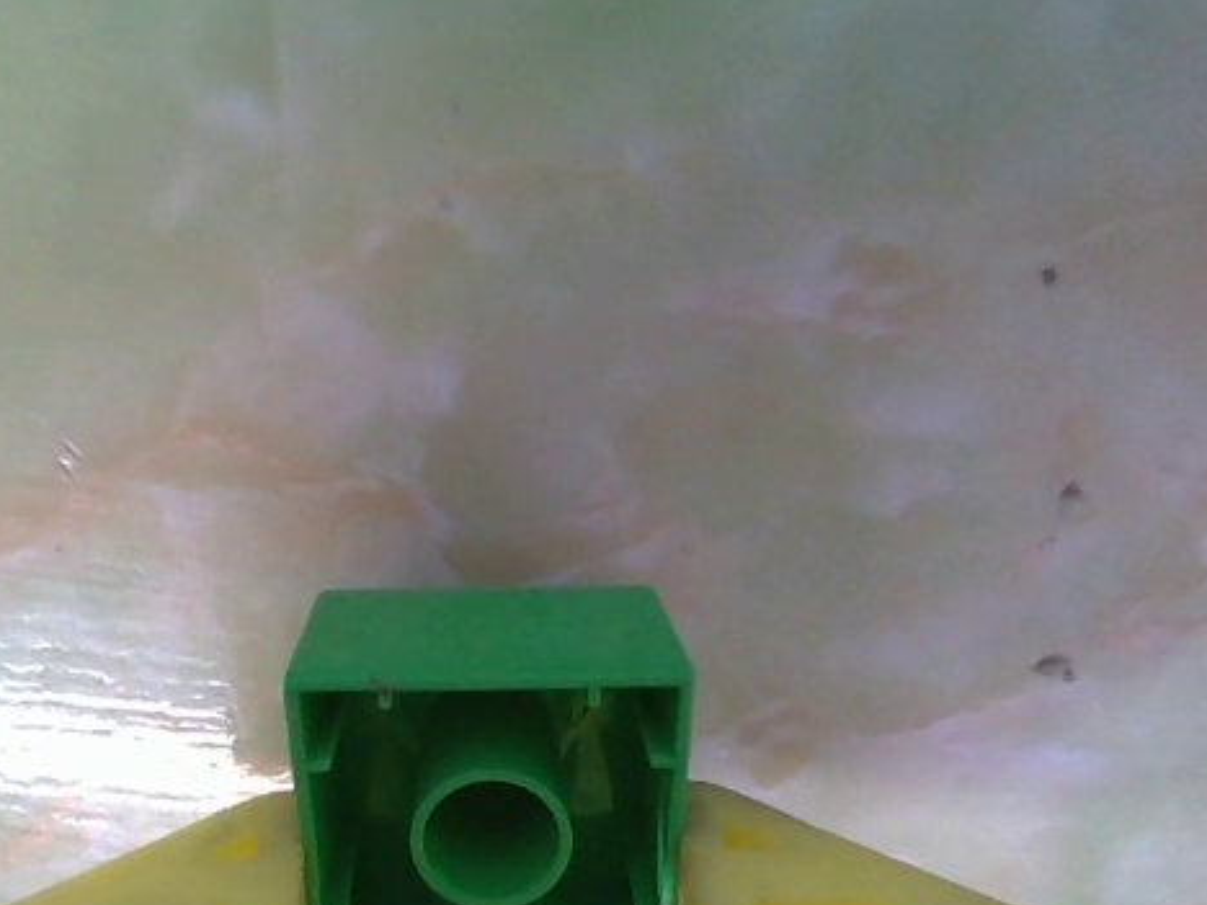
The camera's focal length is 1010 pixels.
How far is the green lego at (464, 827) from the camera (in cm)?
7.7
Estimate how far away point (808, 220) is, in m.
0.096
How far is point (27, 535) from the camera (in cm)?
10.3
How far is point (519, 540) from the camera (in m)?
0.103
